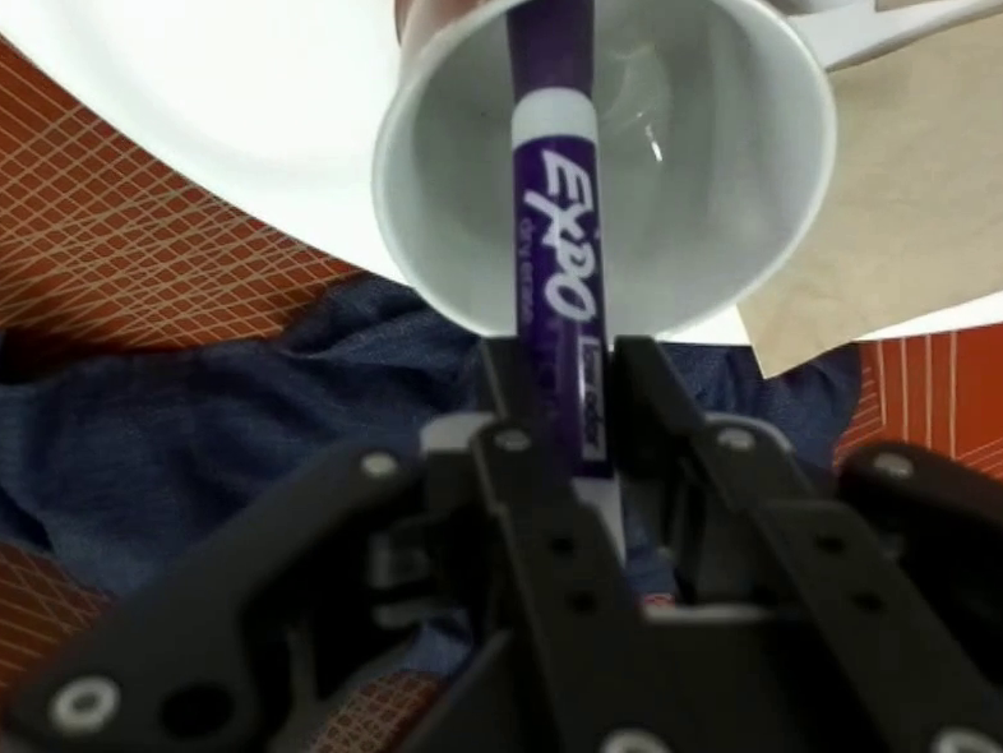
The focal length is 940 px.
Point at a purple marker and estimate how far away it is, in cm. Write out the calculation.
Location: (557, 253)
Edges: (516, 254), (600, 251)
Span in the image = sqrt((600 - 516)**2 + (254 - 251)**2) = 84 px
Physical span ~ 1.5 cm
Depth = focal length * physical span / span in the image = 940 * 1.5 / 84 = 16.8 cm
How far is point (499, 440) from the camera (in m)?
0.13
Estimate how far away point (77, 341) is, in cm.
71.7
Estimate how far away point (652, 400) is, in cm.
14.0
